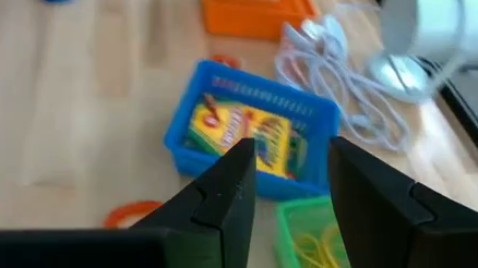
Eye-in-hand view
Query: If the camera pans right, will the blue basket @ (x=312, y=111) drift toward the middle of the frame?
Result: yes
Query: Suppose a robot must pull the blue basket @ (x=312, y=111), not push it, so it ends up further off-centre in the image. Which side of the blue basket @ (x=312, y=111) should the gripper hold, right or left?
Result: right
